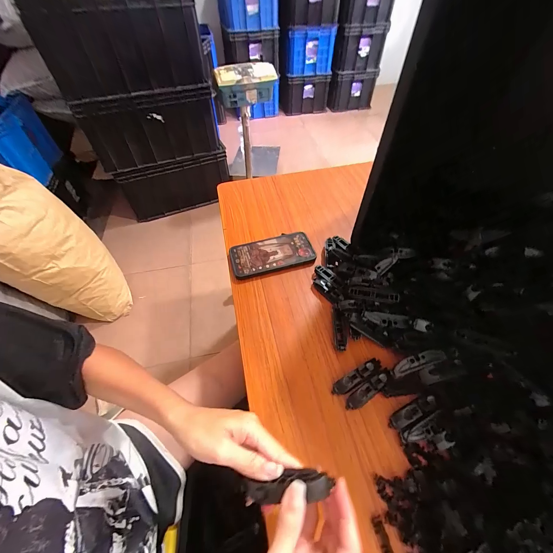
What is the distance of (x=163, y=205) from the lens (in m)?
1.75

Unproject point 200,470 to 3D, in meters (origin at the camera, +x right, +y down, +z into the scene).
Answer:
(-0.201, 0.515, 0.670)

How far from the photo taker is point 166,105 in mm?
1236

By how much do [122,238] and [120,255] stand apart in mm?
194

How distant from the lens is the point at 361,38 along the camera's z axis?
2.05 m

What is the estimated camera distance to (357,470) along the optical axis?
29.5 centimetres

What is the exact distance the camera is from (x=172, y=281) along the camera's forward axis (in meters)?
1.31

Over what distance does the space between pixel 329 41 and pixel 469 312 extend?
8.298 ft

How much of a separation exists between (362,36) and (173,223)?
2.11m

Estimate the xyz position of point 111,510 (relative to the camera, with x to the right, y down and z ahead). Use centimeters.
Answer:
(-24.0, 34.0, 36.7)

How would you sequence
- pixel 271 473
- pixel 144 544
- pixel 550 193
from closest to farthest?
pixel 271 473 → pixel 144 544 → pixel 550 193

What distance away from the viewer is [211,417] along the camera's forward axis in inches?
9.52

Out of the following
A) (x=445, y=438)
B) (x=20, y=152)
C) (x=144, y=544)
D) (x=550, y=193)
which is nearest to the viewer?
(x=445, y=438)

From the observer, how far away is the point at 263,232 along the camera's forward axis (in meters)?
0.58

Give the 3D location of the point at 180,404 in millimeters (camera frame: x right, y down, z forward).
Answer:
(-99, 132, 260)

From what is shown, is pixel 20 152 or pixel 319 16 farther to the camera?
pixel 319 16

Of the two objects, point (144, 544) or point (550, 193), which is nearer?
point (144, 544)

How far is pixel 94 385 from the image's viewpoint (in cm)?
30.5

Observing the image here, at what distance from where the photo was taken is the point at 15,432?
23.3cm

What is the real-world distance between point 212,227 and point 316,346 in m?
1.26

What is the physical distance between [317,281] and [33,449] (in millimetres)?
403

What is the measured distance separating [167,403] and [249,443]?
94 millimetres

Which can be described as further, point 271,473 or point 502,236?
point 502,236
